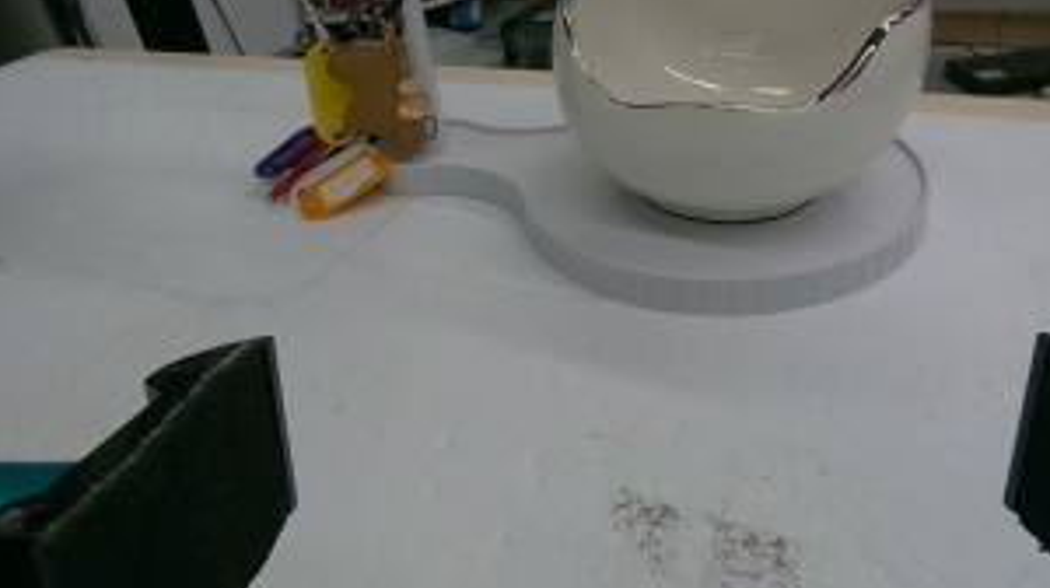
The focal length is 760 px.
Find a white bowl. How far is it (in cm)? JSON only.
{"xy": [740, 47], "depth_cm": 32.2}
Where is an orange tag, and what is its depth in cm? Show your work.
Position in the image: (348, 176)
Edges: (301, 207), (380, 155)
Apparent span = √((380 - 301)² + (207 - 155)²) = 95 px
Physical span ≈ 4.3 cm
Distance = focal length · physical span / apparent span = 760 · 4.3 / 95 = 34.4 cm
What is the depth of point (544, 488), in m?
0.214
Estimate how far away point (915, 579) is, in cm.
18.2
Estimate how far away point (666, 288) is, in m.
0.270
